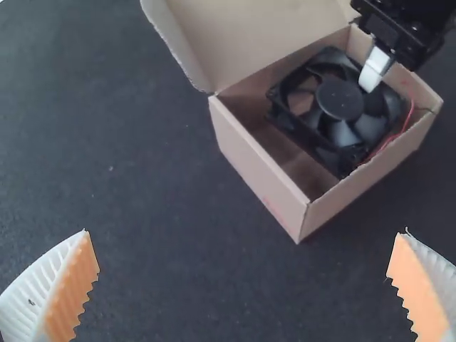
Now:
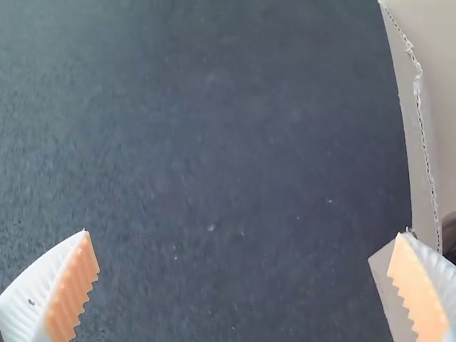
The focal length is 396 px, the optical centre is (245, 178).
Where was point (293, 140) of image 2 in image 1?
[152, 96]
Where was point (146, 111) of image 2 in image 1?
[55, 116]
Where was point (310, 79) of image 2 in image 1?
[156, 58]
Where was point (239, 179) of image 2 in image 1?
[122, 132]
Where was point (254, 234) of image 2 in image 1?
[140, 161]
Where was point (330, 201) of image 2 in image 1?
[186, 123]
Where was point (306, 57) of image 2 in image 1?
[152, 45]
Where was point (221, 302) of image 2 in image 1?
[129, 212]
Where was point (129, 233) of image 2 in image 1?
[60, 192]
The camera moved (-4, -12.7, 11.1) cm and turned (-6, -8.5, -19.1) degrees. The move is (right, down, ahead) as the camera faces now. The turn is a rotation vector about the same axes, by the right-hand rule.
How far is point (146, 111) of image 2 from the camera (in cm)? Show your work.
Match in image 1: (55, 116)
Lens distortion: too large to triangulate
Estimated depth ≈ 33.8 cm
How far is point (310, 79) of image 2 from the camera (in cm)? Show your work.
Match in image 1: (156, 58)
Lens distortion: too large to triangulate
Estimated depth ≈ 34.3 cm
